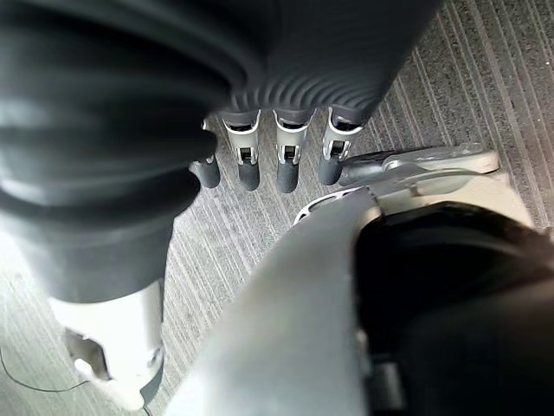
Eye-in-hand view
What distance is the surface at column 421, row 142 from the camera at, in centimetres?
59

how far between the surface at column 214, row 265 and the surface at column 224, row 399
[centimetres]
78

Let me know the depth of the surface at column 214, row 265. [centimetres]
83

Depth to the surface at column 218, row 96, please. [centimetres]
6

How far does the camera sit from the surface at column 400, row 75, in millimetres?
577

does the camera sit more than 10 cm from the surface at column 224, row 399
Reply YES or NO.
NO

